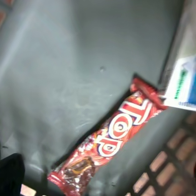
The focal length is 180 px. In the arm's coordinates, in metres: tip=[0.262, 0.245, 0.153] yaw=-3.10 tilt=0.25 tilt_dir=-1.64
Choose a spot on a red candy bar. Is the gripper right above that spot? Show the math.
Red candy bar: pixel (118, 136)
Spot straight below the gripper: (104, 105)
Gap right in the picture ≈ 0.016 m
Gap up in the picture ≈ -0.031 m
Picture right, in the arm's axes = (cos(yaw), sin(yaw)) = (cos(-3.10), sin(-3.10)) = (-0.999, -0.042)
Picture up, in the arm's axes = (-sin(yaw), cos(yaw)) = (0.042, -0.999)
Move = gap right * picture right + gap up * picture up = 0.016 * (-0.999, -0.042) + (-0.031) * (0.042, -0.999) = (-0.017, 0.030) m
Target = tip + move = (0.262, 0.245) + (-0.017, 0.030) = (0.245, 0.275) m
Distance to move = sqrt((-0.017)^2 + 0.030^2) = 0.034 m
Lined up (within 0.02 m)? 0.034 >= 0.02, so no
